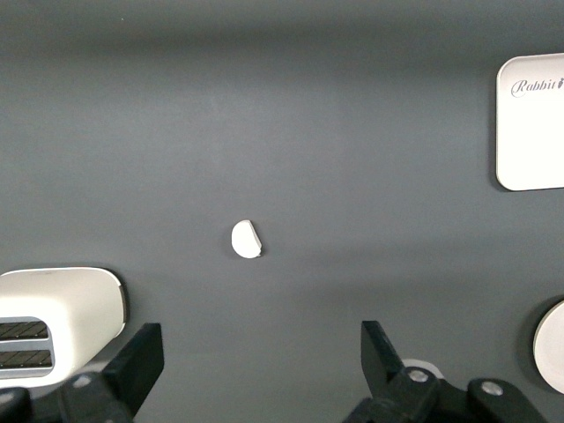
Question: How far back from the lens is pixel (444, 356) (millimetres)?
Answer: 628 millimetres

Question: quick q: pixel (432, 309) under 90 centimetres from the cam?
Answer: yes

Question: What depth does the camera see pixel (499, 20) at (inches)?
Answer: 21.8 inches

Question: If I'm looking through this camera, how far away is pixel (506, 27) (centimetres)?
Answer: 55.6 centimetres

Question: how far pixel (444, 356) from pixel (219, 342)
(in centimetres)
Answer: 41.7 centimetres

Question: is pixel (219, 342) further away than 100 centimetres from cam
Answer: no

